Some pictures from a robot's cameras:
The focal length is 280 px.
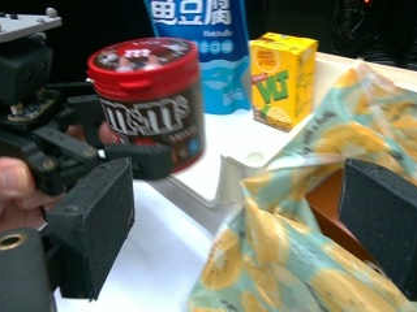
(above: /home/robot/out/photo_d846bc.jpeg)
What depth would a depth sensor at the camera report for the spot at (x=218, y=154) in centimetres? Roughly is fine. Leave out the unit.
35
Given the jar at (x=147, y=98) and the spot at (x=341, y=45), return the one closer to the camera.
jar at (x=147, y=98)
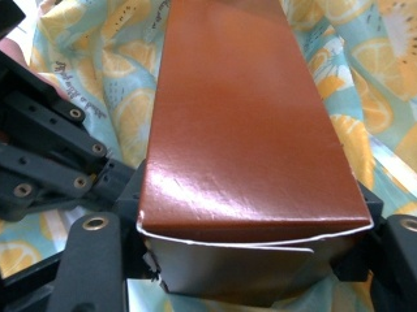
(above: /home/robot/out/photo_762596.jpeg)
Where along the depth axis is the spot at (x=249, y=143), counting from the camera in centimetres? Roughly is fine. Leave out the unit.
8
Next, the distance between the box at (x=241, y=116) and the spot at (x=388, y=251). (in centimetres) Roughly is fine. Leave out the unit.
5
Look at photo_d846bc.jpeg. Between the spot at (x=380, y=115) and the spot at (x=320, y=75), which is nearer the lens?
spot at (x=380, y=115)
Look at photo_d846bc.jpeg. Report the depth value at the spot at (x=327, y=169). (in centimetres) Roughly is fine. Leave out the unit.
21
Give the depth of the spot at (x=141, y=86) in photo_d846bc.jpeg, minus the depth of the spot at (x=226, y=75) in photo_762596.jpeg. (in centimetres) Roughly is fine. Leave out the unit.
6
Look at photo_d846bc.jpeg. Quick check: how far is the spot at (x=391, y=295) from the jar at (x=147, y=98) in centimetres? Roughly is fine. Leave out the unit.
17
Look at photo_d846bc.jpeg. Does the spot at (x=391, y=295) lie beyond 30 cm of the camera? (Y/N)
N
